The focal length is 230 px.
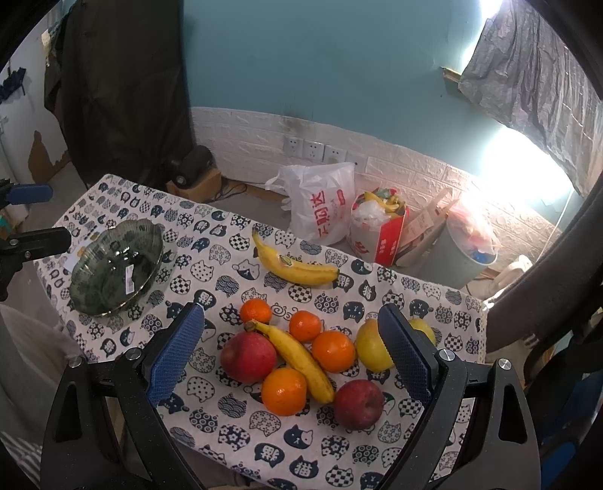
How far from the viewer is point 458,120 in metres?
0.527

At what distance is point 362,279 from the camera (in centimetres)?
39.5

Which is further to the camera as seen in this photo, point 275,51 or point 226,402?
point 275,51

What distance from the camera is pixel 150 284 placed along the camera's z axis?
374 millimetres

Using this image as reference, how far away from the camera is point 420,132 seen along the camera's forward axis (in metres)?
0.629

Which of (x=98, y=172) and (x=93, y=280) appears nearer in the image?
(x=93, y=280)

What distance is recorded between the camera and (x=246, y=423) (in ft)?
0.797

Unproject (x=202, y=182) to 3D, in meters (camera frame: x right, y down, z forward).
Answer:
(-0.420, -0.291, 1.014)

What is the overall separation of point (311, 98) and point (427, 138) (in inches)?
16.77

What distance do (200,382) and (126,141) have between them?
0.891 m

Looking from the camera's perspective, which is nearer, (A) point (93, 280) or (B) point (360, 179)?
(A) point (93, 280)

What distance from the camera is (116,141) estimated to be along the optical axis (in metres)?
0.635

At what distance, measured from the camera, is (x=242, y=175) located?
3.590 ft

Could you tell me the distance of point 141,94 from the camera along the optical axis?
2.048ft

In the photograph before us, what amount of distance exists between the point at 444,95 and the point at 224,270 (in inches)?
31.08

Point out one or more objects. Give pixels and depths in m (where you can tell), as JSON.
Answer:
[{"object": "green glass bowl", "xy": [117, 264]}, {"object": "white plastic bag", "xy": [320, 211], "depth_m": 0.821}, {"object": "full red box", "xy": [381, 234], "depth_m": 0.695}, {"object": "grey bin", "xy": [466, 260], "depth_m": 0.584}, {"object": "banana", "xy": [298, 358], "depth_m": 0.295}, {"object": "black speaker", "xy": [192, 166], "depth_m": 0.954}]

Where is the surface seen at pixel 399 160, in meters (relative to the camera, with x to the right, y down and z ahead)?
(0.387, -0.302, 0.733)

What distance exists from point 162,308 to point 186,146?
0.958 m
